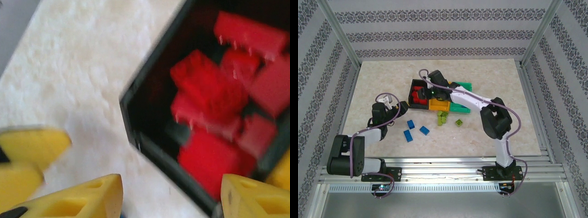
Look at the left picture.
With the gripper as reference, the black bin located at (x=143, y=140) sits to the left.
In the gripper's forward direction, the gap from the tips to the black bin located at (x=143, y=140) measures 9.4 centimeters.
